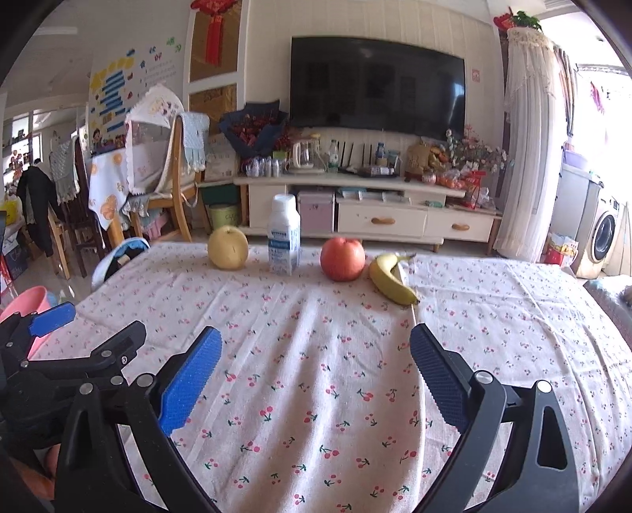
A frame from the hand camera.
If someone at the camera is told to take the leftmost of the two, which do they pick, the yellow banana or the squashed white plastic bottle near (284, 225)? the squashed white plastic bottle
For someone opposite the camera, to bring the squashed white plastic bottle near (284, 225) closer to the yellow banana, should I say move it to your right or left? left
